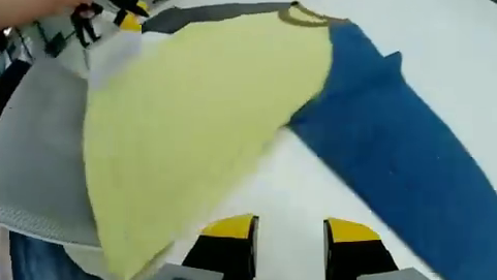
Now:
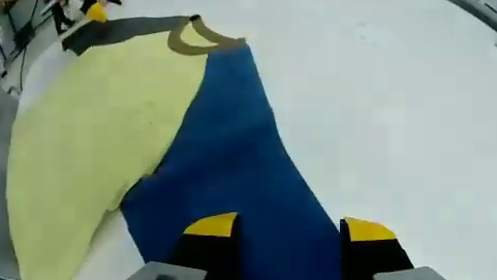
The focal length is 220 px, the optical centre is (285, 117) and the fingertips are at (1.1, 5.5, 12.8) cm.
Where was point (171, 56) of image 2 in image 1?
[291, 28]
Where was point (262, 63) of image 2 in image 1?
[368, 35]
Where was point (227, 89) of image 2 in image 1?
[355, 50]
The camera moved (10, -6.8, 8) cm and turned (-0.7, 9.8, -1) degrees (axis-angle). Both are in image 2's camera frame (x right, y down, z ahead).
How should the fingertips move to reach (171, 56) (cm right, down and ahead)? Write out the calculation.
Match in image 1: (291, 28)
Lens distortion: too large to triangulate
Depth ≈ 23.8 cm
Right of the camera ≈ -14.2 cm
Down from the camera ≈ -7.6 cm
From the fingertips = (right, down, depth) − fingertips = (-14.2, -7.6, 23.8) − (1.1, 5.5, 12.8) = (-15.3, -13.1, 11.0) cm
Between the fingers? no
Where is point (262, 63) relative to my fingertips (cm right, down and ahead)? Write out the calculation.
Match in image 1: (368, 35)
Lens distortion: too large to triangulate
Depth ≈ 23.6 cm
Right of the camera ≈ -2.5 cm
Down from the camera ≈ -6.0 cm
From the fingertips = (right, down, depth) − fingertips = (-2.5, -6.0, 23.6) − (1.1, 5.5, 12.8) = (-3.6, -11.5, 10.8) cm
Between the fingers? no
